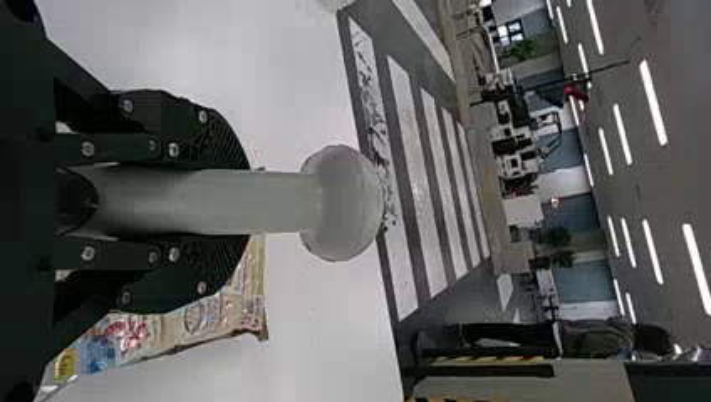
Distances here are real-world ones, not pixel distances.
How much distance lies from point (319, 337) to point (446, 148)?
15.220ft

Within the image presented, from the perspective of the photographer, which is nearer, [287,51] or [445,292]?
[287,51]

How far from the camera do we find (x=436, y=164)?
13.811 feet

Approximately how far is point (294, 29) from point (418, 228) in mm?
2770

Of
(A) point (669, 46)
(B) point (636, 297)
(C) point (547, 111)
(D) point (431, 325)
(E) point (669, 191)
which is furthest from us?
(C) point (547, 111)

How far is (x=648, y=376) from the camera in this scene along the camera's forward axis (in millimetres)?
1232

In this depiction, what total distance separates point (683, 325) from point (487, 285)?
3.797 metres

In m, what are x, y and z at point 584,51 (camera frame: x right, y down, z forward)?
(5.569, -3.713, 9.011)

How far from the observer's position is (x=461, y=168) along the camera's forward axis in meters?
5.465

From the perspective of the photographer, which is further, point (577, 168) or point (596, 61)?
point (577, 168)

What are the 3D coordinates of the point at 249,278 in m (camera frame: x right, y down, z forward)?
(-0.096, 0.068, 0.311)

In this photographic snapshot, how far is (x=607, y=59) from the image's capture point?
7061 mm

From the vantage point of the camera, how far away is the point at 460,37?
6847 millimetres

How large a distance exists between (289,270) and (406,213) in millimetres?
2607

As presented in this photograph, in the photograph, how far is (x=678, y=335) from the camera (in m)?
6.583

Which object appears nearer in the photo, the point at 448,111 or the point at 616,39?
the point at 448,111

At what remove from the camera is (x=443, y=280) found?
3554mm

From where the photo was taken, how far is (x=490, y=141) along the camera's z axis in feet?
25.837

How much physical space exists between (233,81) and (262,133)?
6.8 centimetres

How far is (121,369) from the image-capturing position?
26.3 cm

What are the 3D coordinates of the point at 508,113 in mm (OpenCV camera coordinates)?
(3512, -2060, 8635)

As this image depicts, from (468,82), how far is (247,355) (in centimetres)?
771.3

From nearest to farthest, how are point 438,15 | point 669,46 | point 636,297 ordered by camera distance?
point 669,46, point 438,15, point 636,297
